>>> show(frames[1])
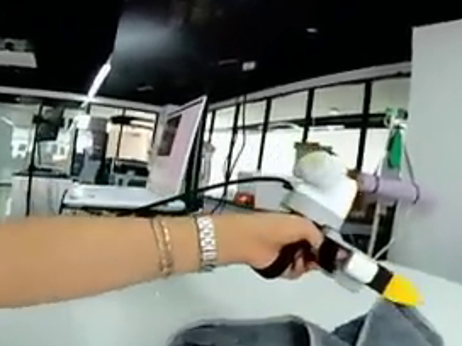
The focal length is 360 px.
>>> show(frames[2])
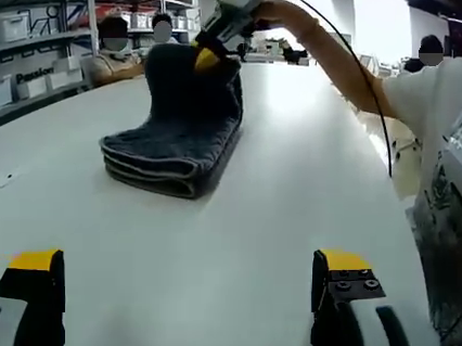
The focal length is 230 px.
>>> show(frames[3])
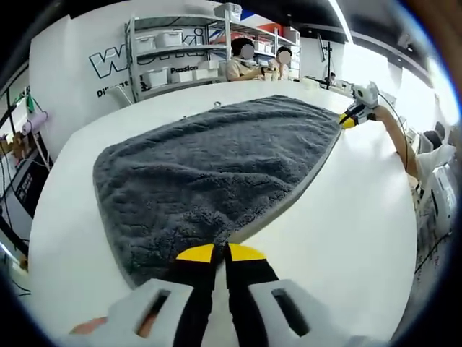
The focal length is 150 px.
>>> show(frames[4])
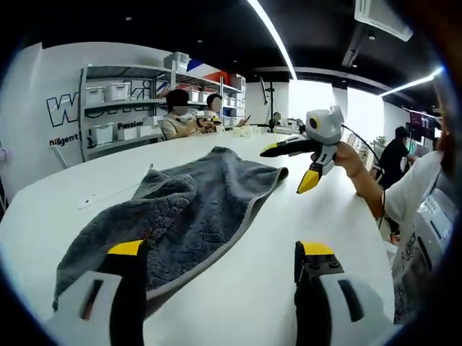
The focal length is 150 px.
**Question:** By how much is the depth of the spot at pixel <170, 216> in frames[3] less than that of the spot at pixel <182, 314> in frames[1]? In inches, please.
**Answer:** 13.5 inches

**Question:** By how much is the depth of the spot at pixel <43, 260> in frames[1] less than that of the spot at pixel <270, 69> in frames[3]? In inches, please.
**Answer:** 36.0 inches

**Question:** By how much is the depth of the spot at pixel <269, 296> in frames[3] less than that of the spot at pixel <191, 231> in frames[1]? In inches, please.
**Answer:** 11.8 inches

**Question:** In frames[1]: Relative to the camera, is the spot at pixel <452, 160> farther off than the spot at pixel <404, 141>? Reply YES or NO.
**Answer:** NO

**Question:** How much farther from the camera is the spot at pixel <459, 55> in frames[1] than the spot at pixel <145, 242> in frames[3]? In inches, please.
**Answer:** 81.5 inches

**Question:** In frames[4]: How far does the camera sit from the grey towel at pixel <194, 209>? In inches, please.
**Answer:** about 10.2 inches

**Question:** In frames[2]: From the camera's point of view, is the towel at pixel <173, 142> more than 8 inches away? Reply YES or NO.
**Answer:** YES

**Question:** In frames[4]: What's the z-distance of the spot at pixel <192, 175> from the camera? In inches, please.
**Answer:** about 16.2 inches

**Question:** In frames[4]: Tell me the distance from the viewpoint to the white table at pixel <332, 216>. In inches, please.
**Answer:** about 9.2 inches

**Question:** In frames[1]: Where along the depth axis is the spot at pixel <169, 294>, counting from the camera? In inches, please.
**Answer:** about 21.8 inches

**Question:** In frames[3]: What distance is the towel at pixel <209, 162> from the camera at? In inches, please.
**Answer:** about 8.0 inches

